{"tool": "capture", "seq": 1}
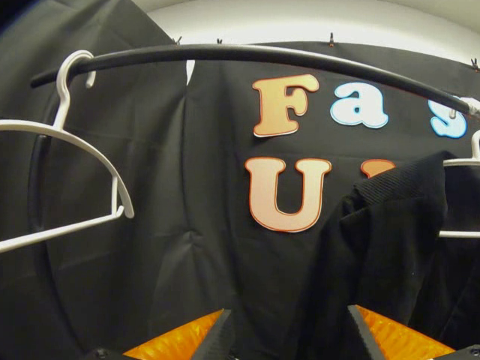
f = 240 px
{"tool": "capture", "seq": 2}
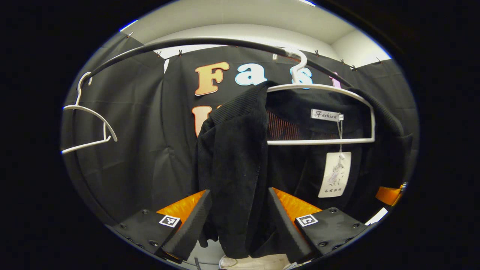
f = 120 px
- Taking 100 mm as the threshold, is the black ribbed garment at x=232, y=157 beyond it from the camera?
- yes
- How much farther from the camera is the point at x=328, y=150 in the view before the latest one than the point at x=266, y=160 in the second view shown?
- 678 mm
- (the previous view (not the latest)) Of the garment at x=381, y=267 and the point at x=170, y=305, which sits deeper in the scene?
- the point at x=170, y=305
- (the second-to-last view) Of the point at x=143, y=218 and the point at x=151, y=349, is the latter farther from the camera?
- no
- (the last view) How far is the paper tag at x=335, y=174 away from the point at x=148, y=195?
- approx. 987 mm
